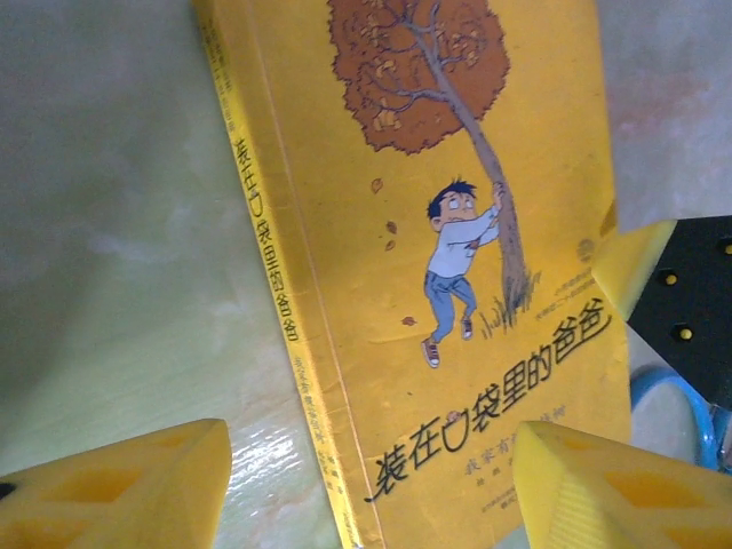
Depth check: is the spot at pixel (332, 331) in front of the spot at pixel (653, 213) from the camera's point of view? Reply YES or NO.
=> YES.
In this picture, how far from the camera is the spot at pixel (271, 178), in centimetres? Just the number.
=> 11.8
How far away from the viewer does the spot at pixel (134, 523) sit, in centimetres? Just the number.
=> 5.9
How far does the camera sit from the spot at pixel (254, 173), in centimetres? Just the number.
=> 11.7
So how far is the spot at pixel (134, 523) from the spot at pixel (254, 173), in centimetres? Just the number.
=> 8.3
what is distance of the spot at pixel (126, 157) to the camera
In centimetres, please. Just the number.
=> 11.2
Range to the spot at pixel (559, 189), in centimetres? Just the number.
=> 17.4
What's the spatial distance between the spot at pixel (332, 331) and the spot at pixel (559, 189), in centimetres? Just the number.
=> 10.7
